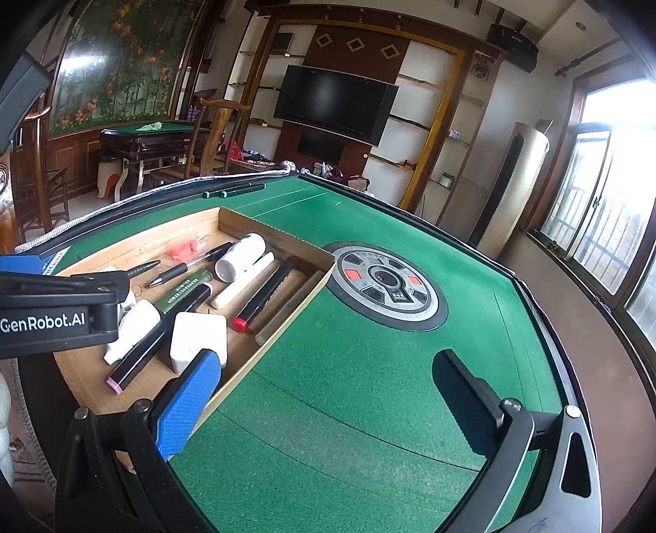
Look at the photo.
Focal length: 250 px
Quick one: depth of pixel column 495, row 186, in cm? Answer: approximately 171.2 centimetres
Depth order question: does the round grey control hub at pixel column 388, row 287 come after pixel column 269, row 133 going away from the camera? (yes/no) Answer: no
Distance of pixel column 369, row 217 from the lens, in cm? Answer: approximately 64.9 centimetres
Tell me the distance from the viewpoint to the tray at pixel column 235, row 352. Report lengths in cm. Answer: approximately 20.2 centimetres
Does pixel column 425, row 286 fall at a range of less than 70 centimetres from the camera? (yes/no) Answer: yes
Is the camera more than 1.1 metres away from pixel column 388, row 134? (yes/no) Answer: yes
